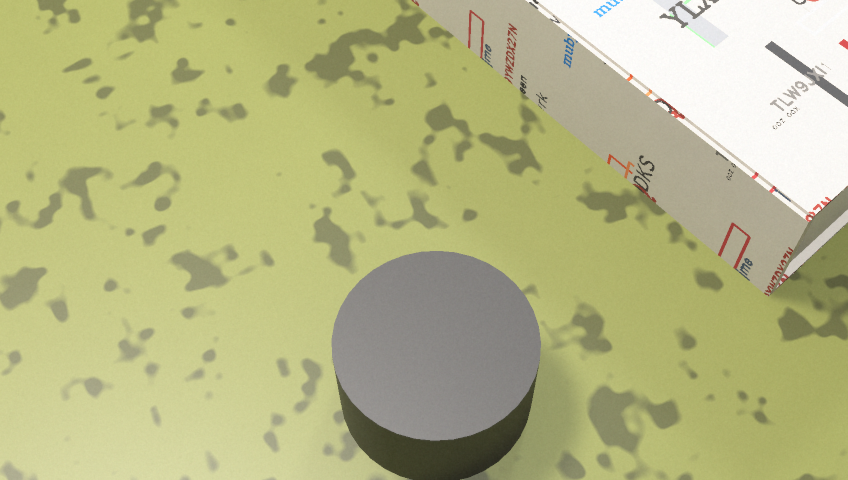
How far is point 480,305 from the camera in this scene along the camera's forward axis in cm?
21.0

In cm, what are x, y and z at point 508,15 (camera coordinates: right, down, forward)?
(1.9, -5.0, 24.8)

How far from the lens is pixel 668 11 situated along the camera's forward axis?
23.6 centimetres

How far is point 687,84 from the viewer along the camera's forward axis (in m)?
0.226

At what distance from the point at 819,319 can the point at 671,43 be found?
0.213 ft

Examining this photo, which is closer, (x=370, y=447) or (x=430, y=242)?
(x=370, y=447)

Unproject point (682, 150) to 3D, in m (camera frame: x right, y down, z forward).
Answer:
(0.053, -0.018, 0.228)

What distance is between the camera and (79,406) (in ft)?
0.736

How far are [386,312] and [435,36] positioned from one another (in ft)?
0.298

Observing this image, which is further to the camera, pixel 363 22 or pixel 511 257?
pixel 363 22

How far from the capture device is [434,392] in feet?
0.658

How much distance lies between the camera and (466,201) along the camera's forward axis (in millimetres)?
249

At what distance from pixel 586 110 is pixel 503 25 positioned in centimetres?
2.7

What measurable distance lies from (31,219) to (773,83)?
0.527 ft

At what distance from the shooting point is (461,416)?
7.81 inches

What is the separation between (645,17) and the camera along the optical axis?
0.772ft

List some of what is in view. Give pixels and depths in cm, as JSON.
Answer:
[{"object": "cap", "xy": [436, 364], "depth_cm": 20.3}]
